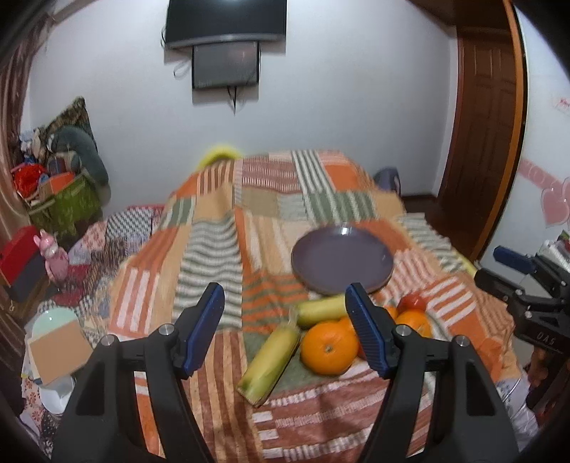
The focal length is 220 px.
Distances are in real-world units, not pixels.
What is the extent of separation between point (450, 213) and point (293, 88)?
1878 millimetres

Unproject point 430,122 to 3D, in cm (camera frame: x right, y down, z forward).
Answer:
(133.3, -99.3, 151.7)

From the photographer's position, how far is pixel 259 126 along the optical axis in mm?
1279

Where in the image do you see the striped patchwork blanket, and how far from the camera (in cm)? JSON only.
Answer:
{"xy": [214, 221], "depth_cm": 49.8}

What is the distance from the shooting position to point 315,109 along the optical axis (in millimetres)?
1294

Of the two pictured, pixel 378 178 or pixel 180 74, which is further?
pixel 378 178

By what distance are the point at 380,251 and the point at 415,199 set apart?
6.524 ft

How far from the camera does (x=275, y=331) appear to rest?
25.2 cm

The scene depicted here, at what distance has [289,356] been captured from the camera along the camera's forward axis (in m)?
0.232

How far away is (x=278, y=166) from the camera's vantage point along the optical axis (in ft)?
2.326

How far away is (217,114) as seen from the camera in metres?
1.166

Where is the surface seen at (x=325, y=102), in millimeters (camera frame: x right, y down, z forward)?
(264, -857, 1279)

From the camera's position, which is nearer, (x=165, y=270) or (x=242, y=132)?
(x=165, y=270)

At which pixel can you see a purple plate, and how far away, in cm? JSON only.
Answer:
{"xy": [342, 258], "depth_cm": 40.9}

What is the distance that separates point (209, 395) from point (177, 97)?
1.426 m

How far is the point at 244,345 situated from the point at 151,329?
15.0cm

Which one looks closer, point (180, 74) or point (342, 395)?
point (342, 395)

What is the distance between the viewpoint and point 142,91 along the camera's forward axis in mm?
930

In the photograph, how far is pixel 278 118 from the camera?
4.198 feet

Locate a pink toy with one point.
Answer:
(53, 256)

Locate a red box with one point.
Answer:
[18,260]
